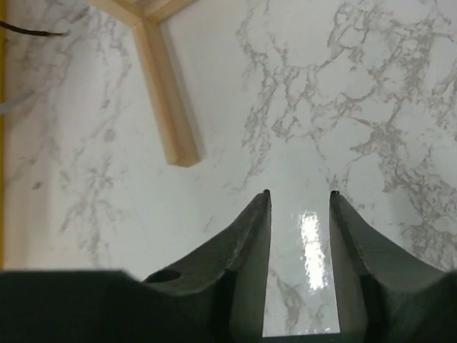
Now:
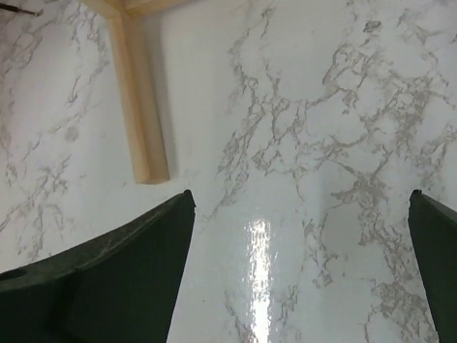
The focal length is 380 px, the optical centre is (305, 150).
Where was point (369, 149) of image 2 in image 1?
[381, 100]
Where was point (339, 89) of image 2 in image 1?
[344, 48]
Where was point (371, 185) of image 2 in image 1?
[387, 133]
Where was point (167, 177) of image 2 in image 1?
[198, 159]
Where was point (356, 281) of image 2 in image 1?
[386, 227]
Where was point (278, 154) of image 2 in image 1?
[295, 120]
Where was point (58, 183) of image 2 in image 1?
[104, 181]
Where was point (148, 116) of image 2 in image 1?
[172, 106]
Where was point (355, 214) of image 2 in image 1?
[376, 164]
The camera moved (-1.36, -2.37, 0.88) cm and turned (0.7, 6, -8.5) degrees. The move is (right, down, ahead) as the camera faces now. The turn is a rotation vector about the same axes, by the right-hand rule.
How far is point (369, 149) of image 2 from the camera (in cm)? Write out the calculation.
Match in image 1: (381, 100)
Lens distortion: small
Corrected for the turn = (381, 100) rotated by (-0.7, -6, 8.5) degrees = (346, 114)
Parallax in y = 114 − 149 = -35 px
Pixels from centre = 114 − 150 = -36 px
Depth = (focal length × move down − pixels from centre × move ahead) / parallax = (380 × (-2.37) − (-36) × 0.88) / (-35) = (-900.6 − (-31.68)) / (-35) = -868.92 / (-35) = 24.8 cm
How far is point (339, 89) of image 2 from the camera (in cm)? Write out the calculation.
Match in image 1: (344, 48)
Lens distortion: small
Corrected for the turn = (344, 48) rotated by (-0.7, -6, 8.5) degrees = (318, 58)
Parallax in y = 58 − 89 = -31 px
Pixels from centre = 58 − 150 = -92 px
Depth = (focal length × move down − pixels from centre × move ahead) / parallax = (380 × (-2.37) − (-92) × 0.88) / (-31) = (-900.6 − (-80.96)) / (-31) = -819.64 / (-31) = 26.4 cm
